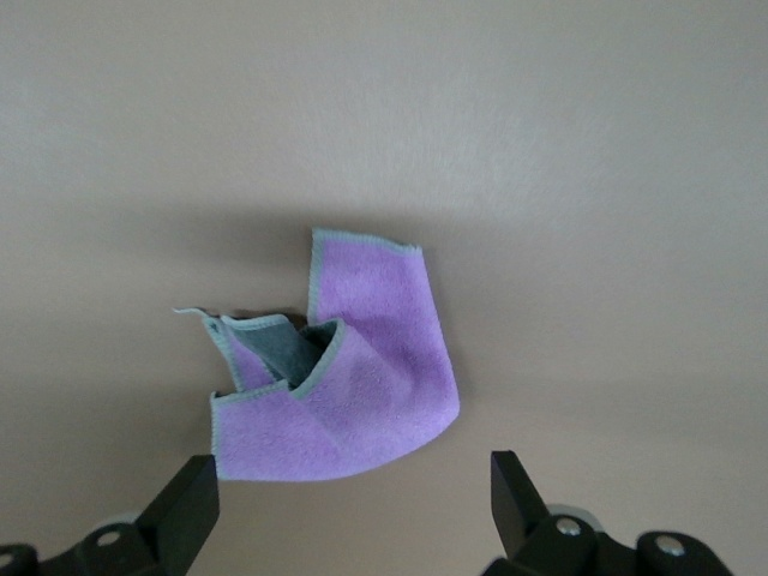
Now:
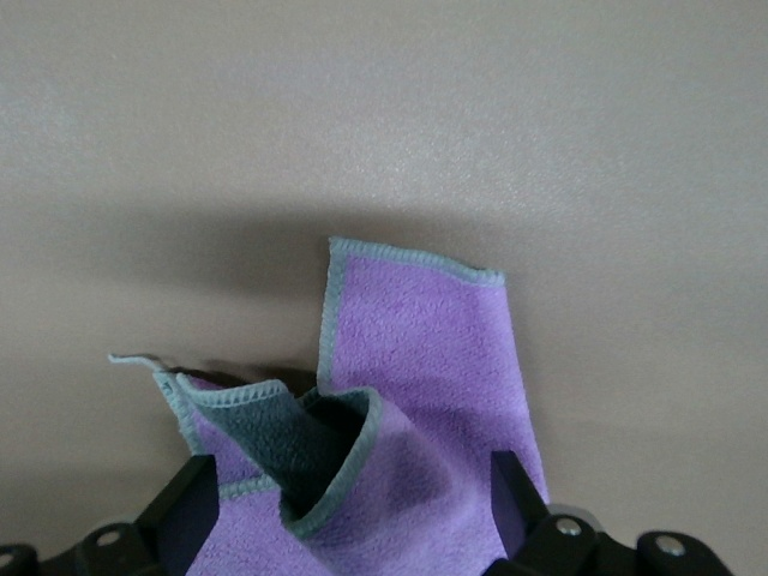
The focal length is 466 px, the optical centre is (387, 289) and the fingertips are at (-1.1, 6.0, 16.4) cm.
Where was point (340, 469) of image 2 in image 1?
[319, 360]
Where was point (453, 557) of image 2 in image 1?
[392, 420]
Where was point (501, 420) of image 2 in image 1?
[424, 340]
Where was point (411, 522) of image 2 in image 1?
[364, 395]
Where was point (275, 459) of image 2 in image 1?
[283, 359]
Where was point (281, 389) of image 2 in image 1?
[285, 320]
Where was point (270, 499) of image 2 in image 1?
[280, 396]
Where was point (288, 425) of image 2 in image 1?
[290, 340]
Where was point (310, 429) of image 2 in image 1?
[302, 343]
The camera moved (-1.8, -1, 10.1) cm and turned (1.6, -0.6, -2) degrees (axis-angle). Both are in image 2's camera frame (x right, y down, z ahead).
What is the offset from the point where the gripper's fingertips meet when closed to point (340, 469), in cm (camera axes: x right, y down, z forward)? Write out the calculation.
Match in image 1: (319, 360)
Lens distortion: small
Corrected for the turn = (319, 360) rotated by (-1.6, 0.6, 2) degrees = (321, 371)
Disparity in y = 371 - 469 = -98 px
Pixels from centre = 371 - 289 = 82 px
Depth = (focal length * move down - pixels from centre * move ahead) / disparity = (466 * (-1) - 82 * 10.1) / (-98) = (-466 - 828.2) / (-98) = -1294.2 / (-98) = 13.2 cm
Right of the camera = (x - centre x) * depth / focal length = (340 - 387) * 13.2 / 466 = -1.3 cm
Down from the camera = (y - centre y) * depth / focal length = (469 - 289) * 13.2 / 466 = 5.1 cm
Offset = (right, down, depth) - fingertips = (-1.3, 5.1, 13.2) - (-1.1, 6.0, 16.4) = (-0.2, -0.9, -3.2) cm
Between the fingers? maybe
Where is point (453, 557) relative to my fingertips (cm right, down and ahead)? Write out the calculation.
Match in image 1: (392, 420)
Lens distortion: small
Corrected for the turn = (392, 420) rotated by (-1.6, 0.6, 2) degrees = (392, 434)
Disparity in y = 434 - 557 = -123 px
Pixels from centre = 434 - 289 = 145 px
Depth = (focal length * move down - pixels from centre * move ahead) / disparity = (466 * (-1) - 145 * 10.1) / (-123) = (-466 - 1464.5) / (-123) = -1930.5 / (-123) = 15.7 cm
Right of the camera = (x - centre x) * depth / focal length = (453 - 387) * 15.7 / 466 = 2.2 cm
Down from the camera = (y - centre y) * depth / focal length = (557 - 289) * 15.7 / 466 = 9.0 cm
Offset = (right, down, depth) - fingertips = (2.2, 9.0, 15.7) - (-1.1, 6.0, 16.4) = (3.3, 3.0, -0.7) cm
Between the fingers? no
